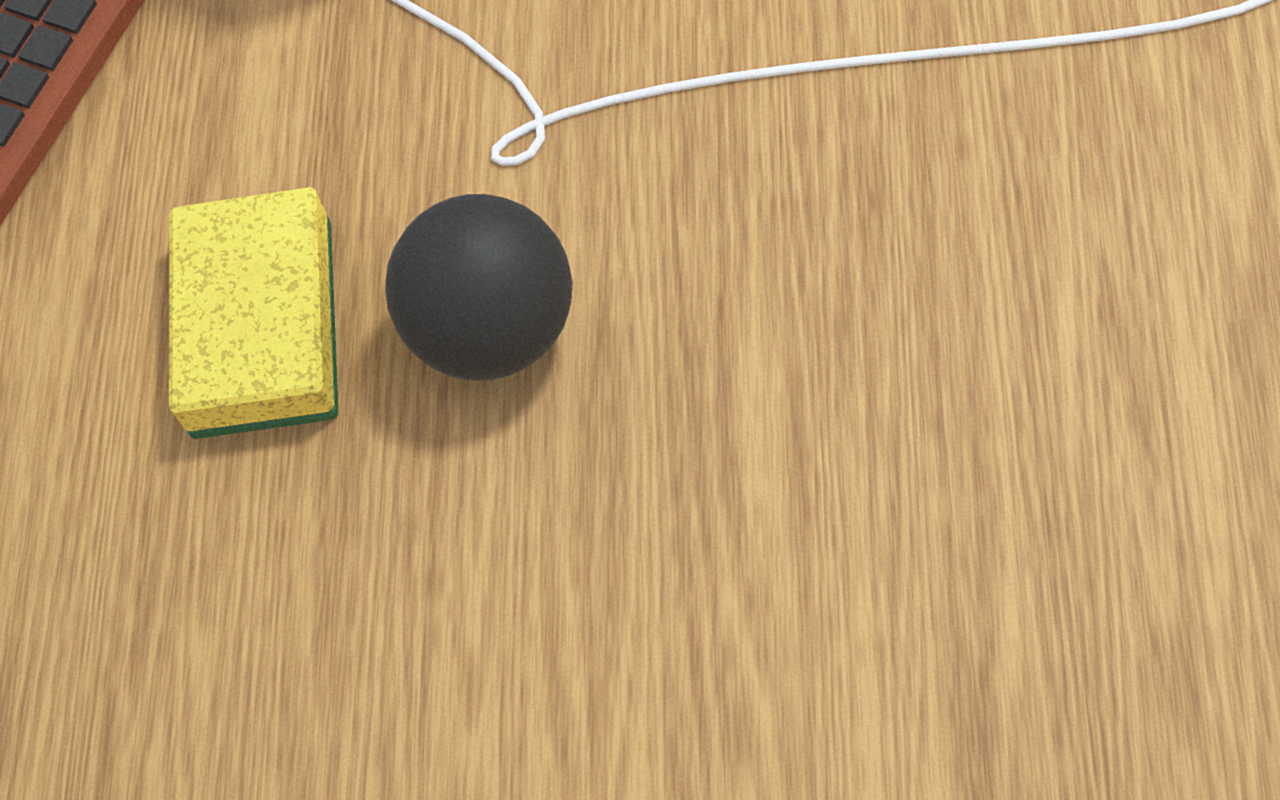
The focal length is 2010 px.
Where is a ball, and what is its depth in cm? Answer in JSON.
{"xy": [478, 287], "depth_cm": 68.3}
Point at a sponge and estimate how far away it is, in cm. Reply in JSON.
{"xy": [252, 314], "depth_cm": 73.0}
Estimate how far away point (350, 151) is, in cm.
78.8
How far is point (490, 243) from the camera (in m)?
0.69
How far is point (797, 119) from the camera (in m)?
0.77
